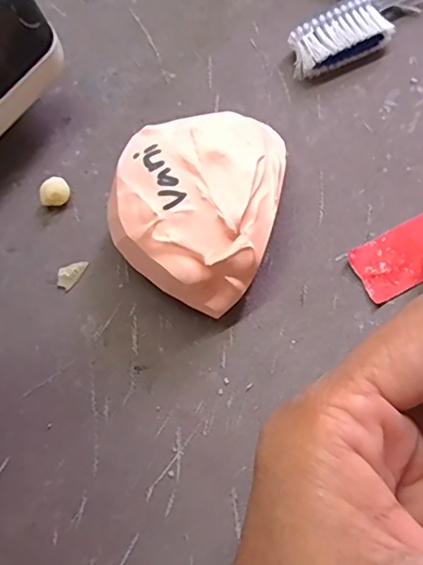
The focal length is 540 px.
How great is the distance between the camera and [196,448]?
0.525 feet

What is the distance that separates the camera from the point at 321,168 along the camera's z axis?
0.19 metres

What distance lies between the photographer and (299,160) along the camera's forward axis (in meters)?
0.19

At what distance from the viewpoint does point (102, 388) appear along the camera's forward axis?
0.561 ft

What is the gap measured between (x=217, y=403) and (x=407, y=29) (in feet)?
0.52

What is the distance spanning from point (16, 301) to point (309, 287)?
9.6cm

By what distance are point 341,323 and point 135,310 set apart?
0.218 feet

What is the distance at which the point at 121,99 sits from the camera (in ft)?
0.70

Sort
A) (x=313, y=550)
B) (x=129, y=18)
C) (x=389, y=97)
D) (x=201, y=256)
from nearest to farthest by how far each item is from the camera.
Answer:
1. (x=313, y=550)
2. (x=201, y=256)
3. (x=389, y=97)
4. (x=129, y=18)

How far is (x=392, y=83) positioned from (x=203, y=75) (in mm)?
71

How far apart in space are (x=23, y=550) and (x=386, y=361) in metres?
0.12

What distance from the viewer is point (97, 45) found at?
0.22m

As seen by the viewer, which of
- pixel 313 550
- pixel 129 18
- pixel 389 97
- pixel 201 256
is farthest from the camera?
pixel 129 18

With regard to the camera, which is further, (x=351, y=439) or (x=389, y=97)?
(x=389, y=97)

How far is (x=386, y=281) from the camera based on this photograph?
0.17m

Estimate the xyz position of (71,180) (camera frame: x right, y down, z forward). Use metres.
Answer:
(-0.049, -0.036, 0.201)

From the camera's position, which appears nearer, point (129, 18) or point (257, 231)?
point (257, 231)

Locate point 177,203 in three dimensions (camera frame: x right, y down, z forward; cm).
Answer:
(-0.9, -2.2, 15.8)

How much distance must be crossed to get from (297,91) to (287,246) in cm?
6.4

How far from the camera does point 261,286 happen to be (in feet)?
0.58

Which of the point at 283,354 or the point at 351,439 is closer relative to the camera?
the point at 351,439

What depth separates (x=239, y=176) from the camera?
162 mm

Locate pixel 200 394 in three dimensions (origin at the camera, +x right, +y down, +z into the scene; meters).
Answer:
(-0.003, 0.034, 0.166)
